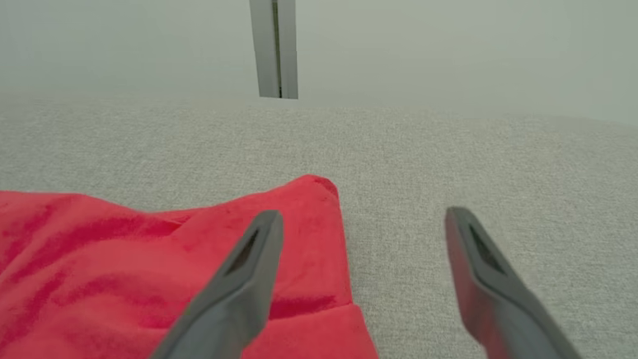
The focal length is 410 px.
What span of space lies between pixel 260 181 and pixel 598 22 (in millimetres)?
661

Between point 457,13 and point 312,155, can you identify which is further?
point 457,13

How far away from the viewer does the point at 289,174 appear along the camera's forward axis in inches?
12.62

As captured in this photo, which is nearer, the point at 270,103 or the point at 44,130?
the point at 44,130

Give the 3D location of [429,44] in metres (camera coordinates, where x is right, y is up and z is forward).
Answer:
(0.194, 0.237, 0.702)

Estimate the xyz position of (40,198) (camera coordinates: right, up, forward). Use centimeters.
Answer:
(-15.7, -1.1, 23.8)

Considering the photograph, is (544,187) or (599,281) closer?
(599,281)

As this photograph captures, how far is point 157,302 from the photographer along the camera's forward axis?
18.6 cm

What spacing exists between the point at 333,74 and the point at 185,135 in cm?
43.8

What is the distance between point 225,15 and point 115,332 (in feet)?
2.180

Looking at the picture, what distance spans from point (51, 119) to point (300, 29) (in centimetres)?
44.1

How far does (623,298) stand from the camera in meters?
0.226

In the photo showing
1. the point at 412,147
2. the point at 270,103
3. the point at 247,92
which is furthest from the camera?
the point at 247,92

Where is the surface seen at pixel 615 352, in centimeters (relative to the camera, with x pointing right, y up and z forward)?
(15.4, -9.0, 19.7)

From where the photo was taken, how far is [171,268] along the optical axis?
0.673 ft

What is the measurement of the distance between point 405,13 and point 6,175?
596mm

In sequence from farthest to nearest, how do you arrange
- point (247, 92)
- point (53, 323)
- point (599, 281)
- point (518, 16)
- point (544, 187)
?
1. point (247, 92)
2. point (518, 16)
3. point (544, 187)
4. point (599, 281)
5. point (53, 323)

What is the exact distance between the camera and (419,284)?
0.760 ft

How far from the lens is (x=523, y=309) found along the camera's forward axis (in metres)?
0.072

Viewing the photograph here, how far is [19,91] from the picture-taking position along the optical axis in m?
0.489

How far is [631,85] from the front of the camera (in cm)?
68.4

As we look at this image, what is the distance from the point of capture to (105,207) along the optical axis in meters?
0.240

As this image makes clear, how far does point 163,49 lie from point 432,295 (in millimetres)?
723
